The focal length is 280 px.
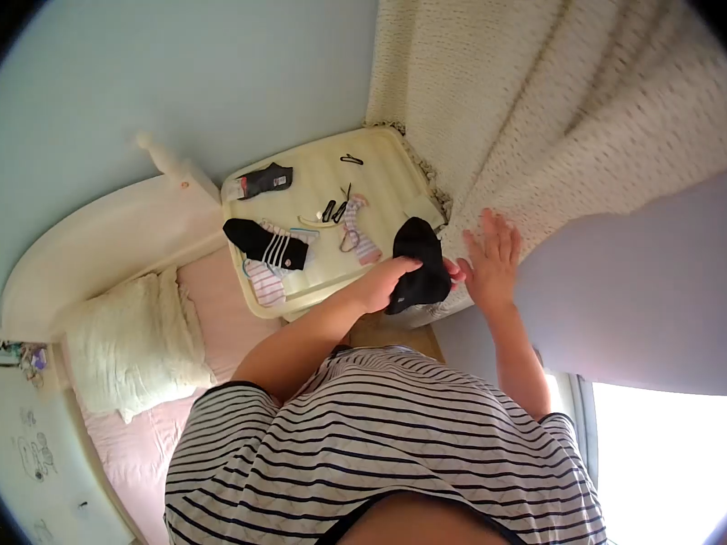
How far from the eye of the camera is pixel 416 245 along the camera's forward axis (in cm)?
33.3

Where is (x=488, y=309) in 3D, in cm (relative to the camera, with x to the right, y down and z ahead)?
(19.2, 5.5, 39.7)

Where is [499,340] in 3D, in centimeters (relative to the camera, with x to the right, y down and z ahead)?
(21.0, 10.4, 38.6)

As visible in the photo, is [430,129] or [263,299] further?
[263,299]

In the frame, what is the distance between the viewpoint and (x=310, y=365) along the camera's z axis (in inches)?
14.18

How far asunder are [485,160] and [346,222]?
397 mm

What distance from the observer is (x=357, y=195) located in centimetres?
70.7

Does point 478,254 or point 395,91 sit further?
point 395,91

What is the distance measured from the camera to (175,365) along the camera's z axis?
0.765 m

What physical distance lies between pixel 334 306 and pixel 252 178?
55.8 cm

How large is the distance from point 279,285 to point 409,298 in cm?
40.1

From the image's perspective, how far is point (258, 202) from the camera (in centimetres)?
71.9

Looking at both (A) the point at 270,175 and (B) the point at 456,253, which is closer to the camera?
(B) the point at 456,253

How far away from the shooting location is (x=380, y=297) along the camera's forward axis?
0.351 meters

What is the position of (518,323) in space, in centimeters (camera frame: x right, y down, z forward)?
(23.3, 7.6, 36.9)

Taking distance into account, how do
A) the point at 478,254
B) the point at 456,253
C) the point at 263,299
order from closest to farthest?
the point at 478,254 → the point at 456,253 → the point at 263,299

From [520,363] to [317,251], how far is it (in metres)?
0.523

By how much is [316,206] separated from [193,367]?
2.386 feet

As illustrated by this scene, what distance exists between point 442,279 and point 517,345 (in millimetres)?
161

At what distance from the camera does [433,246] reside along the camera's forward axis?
33.0 cm

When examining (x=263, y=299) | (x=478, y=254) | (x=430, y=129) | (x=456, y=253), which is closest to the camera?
(x=478, y=254)

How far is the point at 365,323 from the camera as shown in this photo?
1253mm

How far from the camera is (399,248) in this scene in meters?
0.338
